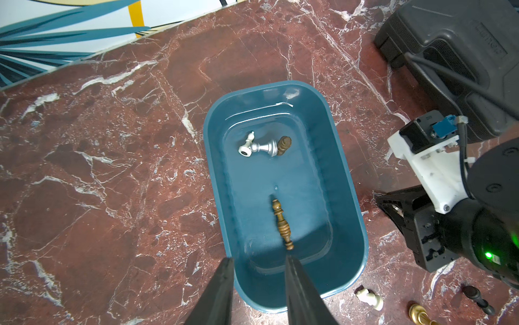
Prompt: If the gripper needs to reach the white pawn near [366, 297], does it go right or left from the camera's viewpoint?
Response: right

Prompt: To push the black case near [463, 34] off the farther of the photo's left and right edges, which side of it do I poke, left or right?
Response: right

Prompt: If the black case near [463, 34] were pushed directly away from the centre of the photo, which way would it move in the image, right or left?
Response: right

Prompt: If the next step is backing off from the white pawn, which way, left or right in the camera image, should the gripper head?
Response: left

